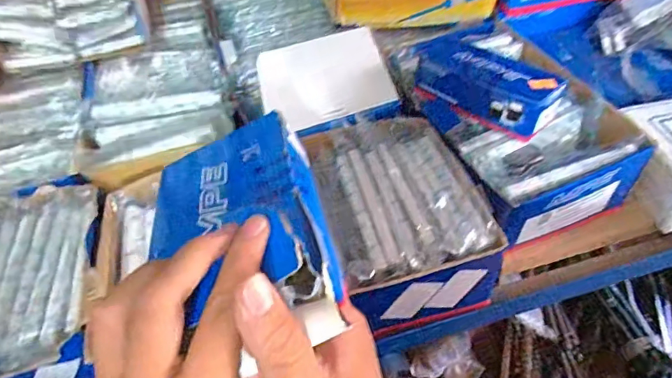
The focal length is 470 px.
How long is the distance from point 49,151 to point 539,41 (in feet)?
1.818

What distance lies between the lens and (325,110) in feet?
1.407

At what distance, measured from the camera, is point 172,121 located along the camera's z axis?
437 millimetres

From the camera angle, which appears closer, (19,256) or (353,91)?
(19,256)

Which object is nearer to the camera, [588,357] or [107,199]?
[107,199]

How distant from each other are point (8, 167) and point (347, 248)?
0.348m

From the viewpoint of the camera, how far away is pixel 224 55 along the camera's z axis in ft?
1.639

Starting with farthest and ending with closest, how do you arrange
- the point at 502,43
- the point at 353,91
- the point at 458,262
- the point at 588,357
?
the point at 588,357 > the point at 502,43 > the point at 353,91 > the point at 458,262

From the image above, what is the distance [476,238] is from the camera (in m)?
0.330

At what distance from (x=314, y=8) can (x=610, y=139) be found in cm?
35.1

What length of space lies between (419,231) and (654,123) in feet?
0.845

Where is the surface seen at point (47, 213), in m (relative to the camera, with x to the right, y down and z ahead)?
(-0.239, 0.020, 0.391)

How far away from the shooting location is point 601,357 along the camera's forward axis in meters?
0.819

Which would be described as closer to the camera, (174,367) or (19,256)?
(174,367)

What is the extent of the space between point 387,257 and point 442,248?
0.040 metres

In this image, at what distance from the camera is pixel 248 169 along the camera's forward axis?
11.16 inches

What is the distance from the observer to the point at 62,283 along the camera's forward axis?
34.5 cm

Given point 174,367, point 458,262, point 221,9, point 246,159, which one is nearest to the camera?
point 174,367

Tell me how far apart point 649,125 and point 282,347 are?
40.5cm

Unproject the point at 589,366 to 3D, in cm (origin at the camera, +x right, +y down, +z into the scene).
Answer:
(43.7, 30.6, 80.9)

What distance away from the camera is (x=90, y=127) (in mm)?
439

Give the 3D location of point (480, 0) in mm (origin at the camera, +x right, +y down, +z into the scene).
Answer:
(157, -205, 510)

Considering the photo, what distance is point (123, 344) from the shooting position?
7.66 inches
